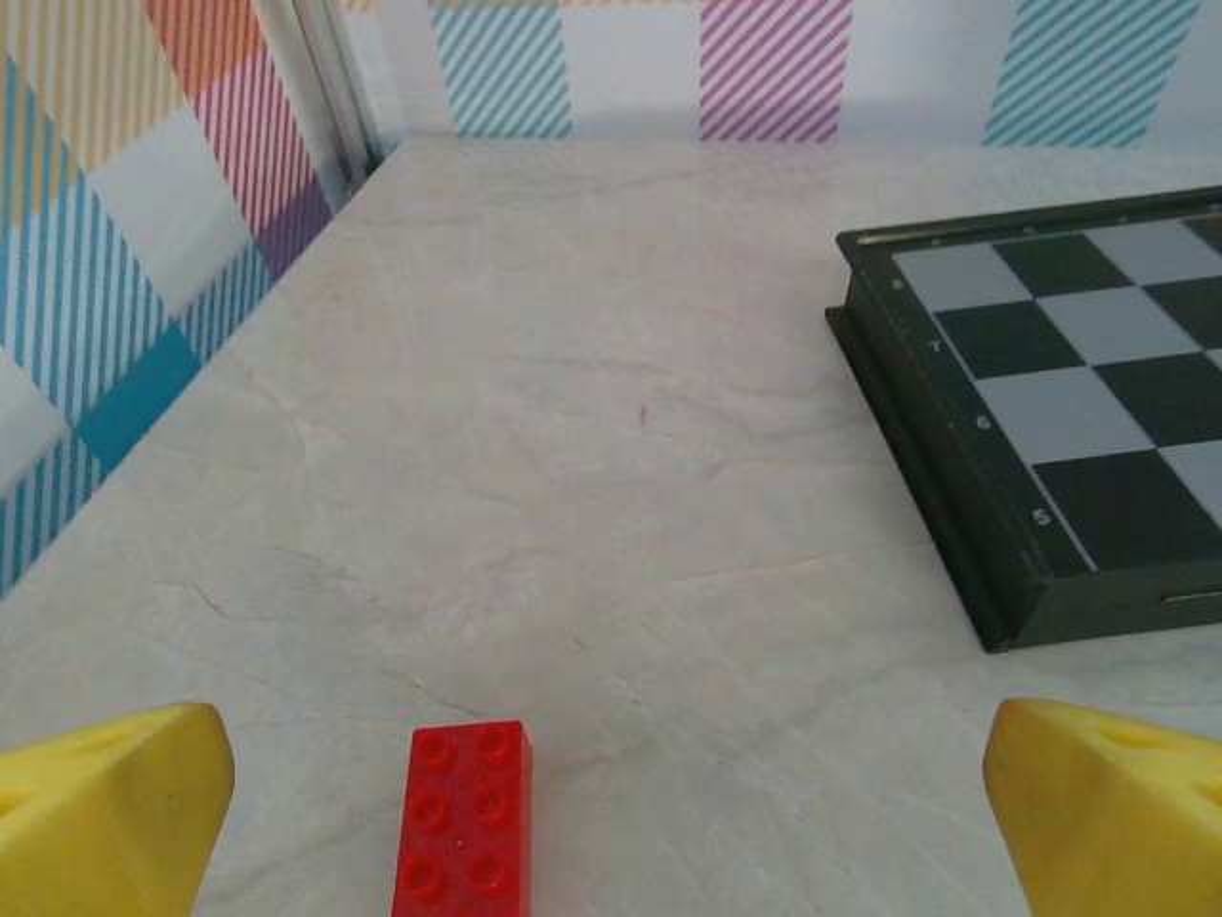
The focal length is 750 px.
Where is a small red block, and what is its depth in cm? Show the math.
Pixel: (464, 822)
Edges: (403, 818), (529, 818)
Size in the image = 529 - 403 = 126 px
Physical size ~ 3.3 cm
Depth = focal length * physical size / size in the image = 750 * 3.3 / 126 = 19.6 cm
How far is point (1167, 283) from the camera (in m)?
0.282
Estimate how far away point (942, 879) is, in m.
0.192
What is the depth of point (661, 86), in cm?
48.1
